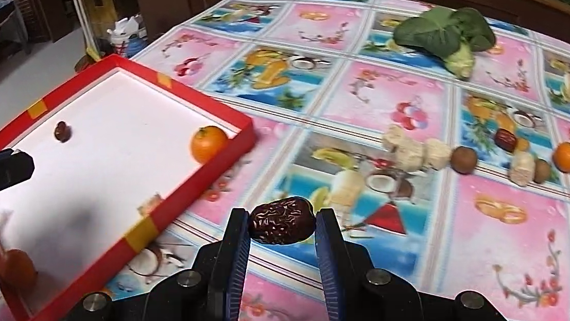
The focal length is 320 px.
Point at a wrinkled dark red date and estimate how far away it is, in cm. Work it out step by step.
Pixel: (282, 224)
Endpoints: (277, 199), (285, 244)
Size in pixels = √((285 - 277)² + (244 - 199)²) = 46 px
Physical size ≈ 1.8 cm
Distance = focal length · physical size / size in pixels = 320 · 1.8 / 46 = 12.5 cm
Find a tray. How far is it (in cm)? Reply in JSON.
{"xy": [148, 229], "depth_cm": 21.1}
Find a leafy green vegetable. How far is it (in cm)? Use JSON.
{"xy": [447, 33], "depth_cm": 35.5}
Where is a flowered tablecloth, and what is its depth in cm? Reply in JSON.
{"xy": [473, 250], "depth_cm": 19.5}
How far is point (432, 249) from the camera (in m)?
0.201
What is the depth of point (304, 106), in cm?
33.4
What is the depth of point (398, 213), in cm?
22.8
